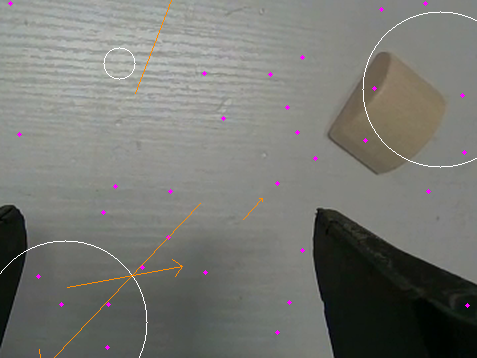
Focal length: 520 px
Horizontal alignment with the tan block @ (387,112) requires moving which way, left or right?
right
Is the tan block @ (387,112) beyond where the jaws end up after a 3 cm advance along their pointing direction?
yes
